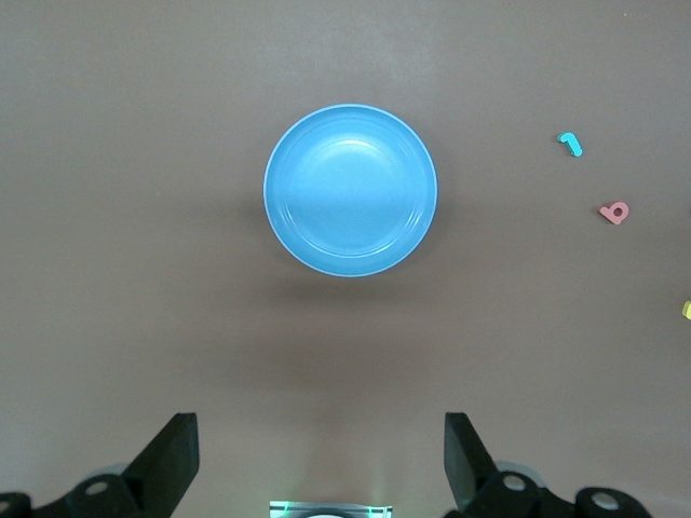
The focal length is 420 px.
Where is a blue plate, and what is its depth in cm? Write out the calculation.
Pixel: (351, 178)
Opposite edges: (289, 129), (411, 251)
Size in pixels = √((411 - 289)² + (251 - 129)²) = 173 px
Physical size ≈ 19.8 cm
Distance from the camera = focal length · physical size / size in pixels = 420 · 19.8 / 173 = 48.1 cm
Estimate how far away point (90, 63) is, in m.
0.454
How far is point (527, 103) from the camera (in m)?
0.469
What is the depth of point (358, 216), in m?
0.504
